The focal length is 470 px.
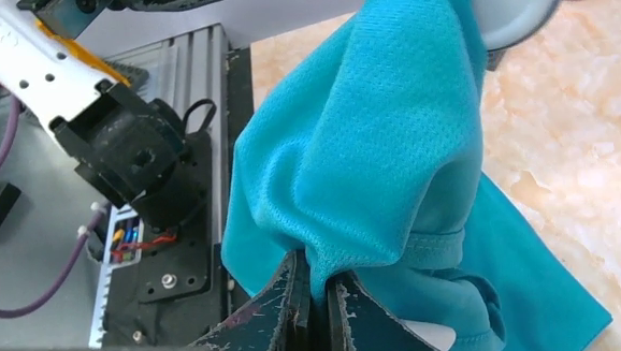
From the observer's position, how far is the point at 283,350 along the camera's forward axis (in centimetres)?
7.5

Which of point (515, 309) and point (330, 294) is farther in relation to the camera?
point (515, 309)

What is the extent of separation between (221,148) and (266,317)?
454 mm

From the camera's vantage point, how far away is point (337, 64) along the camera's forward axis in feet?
0.374

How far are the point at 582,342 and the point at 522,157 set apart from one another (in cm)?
17.2

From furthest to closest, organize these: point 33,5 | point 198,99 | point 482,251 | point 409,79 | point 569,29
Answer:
point 198,99
point 569,29
point 482,251
point 33,5
point 409,79

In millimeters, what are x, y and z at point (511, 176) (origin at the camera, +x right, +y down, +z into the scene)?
(180, 1, 408)

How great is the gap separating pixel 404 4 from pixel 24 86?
36.6 cm

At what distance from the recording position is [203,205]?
471 mm

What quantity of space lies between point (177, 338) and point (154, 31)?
1.493ft

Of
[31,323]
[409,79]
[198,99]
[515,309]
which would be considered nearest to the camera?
[409,79]

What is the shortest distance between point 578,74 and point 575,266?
0.692ft

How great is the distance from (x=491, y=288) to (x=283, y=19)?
487 mm

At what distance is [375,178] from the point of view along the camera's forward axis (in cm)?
10.9

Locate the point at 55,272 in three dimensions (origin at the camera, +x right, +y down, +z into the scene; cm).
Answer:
(-26.1, 10.0, 48.1)

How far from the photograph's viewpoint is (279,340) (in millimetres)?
78

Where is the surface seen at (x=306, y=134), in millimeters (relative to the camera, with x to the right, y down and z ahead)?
(-1, -11, 123)

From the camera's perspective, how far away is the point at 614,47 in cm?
46.1

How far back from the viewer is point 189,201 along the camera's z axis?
453mm

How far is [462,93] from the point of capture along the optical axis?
103 mm

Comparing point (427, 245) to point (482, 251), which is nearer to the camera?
point (427, 245)

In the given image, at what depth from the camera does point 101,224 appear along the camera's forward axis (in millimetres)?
503

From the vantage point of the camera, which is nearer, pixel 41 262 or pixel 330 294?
pixel 330 294
